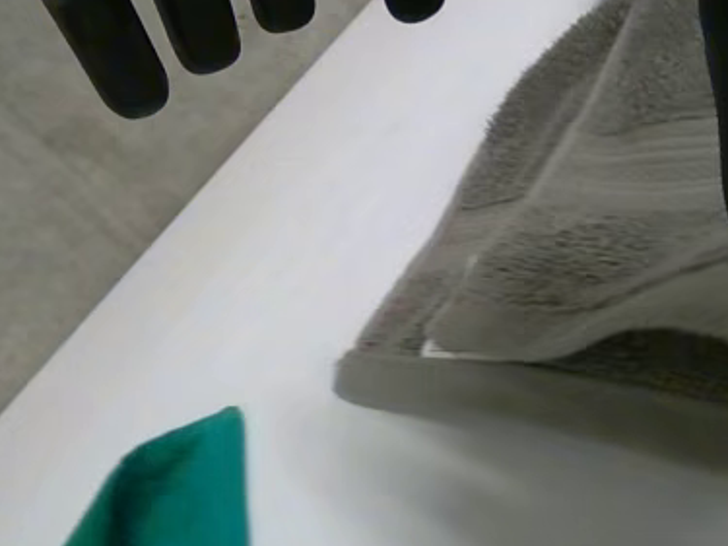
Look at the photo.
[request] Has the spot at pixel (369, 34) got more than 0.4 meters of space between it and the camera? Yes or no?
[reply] yes
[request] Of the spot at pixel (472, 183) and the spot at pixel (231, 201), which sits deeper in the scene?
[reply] the spot at pixel (231, 201)
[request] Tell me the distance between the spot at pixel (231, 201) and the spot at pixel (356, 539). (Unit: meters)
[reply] 0.377 meters
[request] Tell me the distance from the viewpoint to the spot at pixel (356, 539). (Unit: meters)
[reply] 0.259 meters
